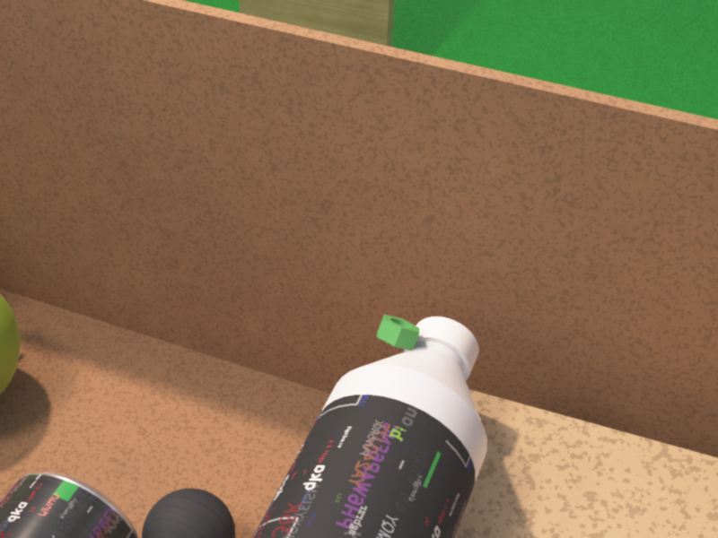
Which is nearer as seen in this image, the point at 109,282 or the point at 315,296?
the point at 315,296

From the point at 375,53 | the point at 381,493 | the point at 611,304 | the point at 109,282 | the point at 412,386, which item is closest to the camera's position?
the point at 381,493

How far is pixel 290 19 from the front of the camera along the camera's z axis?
2171mm

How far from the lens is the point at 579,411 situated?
0.514 metres

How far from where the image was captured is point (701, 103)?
230.1 cm

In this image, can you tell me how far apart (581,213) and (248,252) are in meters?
0.177

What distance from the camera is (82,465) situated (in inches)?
21.00

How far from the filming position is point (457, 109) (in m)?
0.433

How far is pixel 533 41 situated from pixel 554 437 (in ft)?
7.033

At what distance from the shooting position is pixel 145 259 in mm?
565

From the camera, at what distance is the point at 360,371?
40.8cm

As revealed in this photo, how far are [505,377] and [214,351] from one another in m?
0.173

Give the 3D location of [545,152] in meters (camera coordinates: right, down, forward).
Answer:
(0.077, -0.048, 0.430)

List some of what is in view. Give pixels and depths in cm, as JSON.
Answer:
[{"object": "nut", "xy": [398, 332], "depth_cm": 42.7}]

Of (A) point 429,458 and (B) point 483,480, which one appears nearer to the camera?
(A) point 429,458

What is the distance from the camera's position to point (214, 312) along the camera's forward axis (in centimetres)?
57.1

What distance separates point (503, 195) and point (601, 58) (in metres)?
2.101

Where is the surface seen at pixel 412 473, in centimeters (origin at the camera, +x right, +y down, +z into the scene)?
(1.9, 7.3, 36.9)
